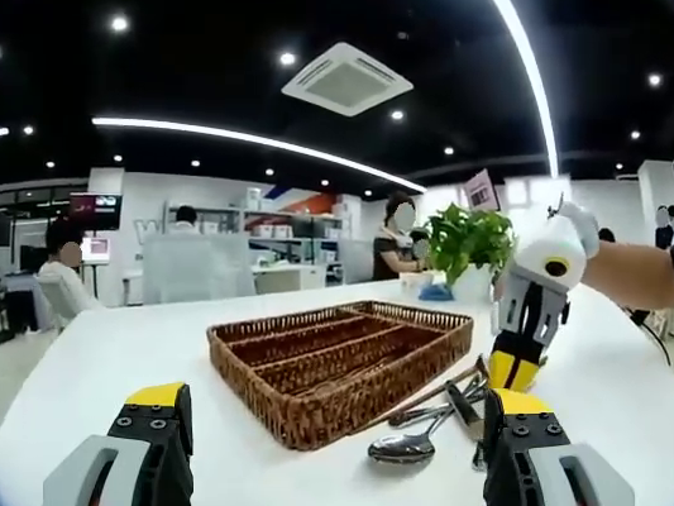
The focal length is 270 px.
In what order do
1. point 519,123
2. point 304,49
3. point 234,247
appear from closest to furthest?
point 234,247, point 304,49, point 519,123

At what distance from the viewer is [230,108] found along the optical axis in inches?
100.72

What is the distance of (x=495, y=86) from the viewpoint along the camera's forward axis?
2.04 metres

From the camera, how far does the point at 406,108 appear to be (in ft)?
8.93

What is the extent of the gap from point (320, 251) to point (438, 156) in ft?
8.19

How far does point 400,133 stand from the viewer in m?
3.37

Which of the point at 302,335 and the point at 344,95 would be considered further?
the point at 344,95

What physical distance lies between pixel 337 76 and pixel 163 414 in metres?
2.49

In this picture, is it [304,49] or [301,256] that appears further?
[301,256]

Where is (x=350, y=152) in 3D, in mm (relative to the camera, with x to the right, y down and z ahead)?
(218, -1595, 4026)

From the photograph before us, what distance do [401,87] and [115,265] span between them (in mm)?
4257

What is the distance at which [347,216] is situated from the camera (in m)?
5.30

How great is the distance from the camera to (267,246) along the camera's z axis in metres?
4.11

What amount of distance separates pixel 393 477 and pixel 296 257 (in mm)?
4001

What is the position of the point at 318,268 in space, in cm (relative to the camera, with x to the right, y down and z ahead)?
(-22.9, 19.2, 322.1)

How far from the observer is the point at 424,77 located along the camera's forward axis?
6.989 ft

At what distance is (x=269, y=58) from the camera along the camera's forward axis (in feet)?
6.13

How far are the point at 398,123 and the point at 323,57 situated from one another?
165.7cm

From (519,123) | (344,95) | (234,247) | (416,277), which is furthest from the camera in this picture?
(519,123)

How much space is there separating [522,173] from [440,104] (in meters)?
2.43

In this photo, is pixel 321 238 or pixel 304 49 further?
pixel 321 238

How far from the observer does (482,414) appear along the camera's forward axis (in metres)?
0.19

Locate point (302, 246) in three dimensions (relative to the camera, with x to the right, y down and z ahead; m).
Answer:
(-0.518, -0.105, 4.035)
